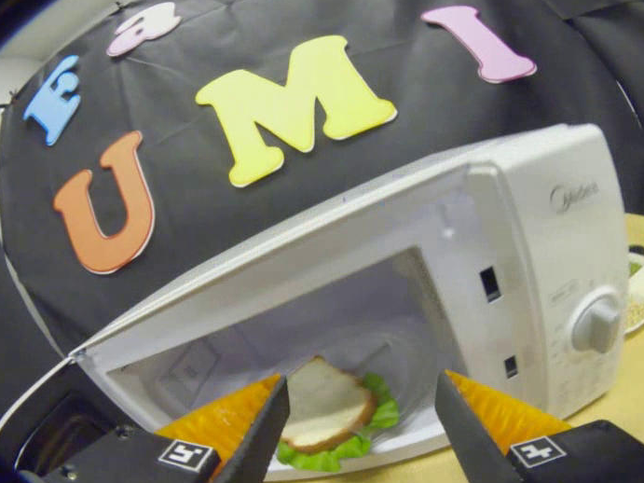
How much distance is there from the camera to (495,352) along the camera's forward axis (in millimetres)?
153

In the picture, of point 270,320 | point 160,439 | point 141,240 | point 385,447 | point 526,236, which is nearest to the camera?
point 160,439

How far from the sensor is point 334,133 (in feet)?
1.789

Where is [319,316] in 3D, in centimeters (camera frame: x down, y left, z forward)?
(13.6, 0.6, 46.4)

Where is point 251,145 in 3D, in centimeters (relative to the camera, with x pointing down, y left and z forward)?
(-21.5, 14.3, 55.3)

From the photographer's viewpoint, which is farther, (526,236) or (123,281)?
(123,281)

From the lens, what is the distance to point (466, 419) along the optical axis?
8.5cm

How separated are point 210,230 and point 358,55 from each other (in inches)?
20.59

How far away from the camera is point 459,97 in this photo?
20.07 inches

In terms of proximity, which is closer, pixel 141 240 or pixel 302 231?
pixel 302 231

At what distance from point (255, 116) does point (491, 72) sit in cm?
53.0

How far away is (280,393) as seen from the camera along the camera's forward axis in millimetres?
128

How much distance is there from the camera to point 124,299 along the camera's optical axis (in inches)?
23.38

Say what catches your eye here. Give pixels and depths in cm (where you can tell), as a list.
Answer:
- microwave (543, 228): 10.8 cm
- sandwich (329, 410)

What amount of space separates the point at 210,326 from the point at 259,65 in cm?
63.2

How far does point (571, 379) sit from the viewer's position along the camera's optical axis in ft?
0.413

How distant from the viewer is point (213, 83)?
544 millimetres

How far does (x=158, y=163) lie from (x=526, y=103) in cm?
82.5
